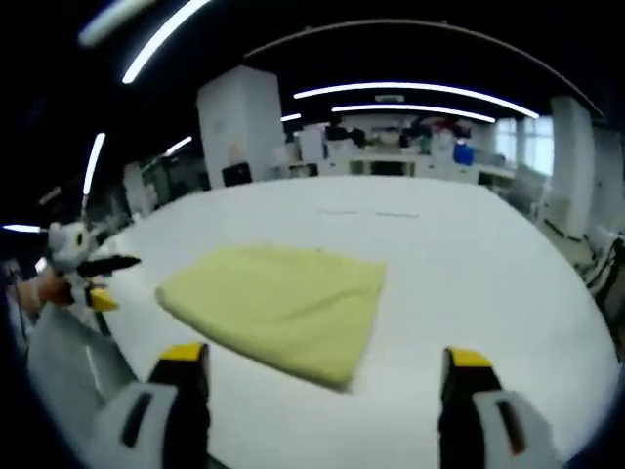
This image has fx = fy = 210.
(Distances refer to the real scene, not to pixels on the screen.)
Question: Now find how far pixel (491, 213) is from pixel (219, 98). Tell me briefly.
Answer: My estimate is 345.2 cm.

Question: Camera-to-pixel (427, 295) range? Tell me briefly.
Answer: Its depth is about 24.9 cm.

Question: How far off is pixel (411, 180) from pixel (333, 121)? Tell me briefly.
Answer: I'd say 506.8 cm.

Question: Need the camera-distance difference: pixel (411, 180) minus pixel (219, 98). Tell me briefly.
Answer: My estimate is -120.2 cm.

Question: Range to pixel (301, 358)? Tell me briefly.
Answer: Estimated at 19.2 cm.

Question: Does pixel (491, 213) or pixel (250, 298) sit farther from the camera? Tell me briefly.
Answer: Looks like pixel (491, 213).

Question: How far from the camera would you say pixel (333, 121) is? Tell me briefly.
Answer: Somewhere near 482.7 cm.

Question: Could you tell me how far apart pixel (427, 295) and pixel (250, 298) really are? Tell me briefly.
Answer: Around 25.1 cm, point to point.

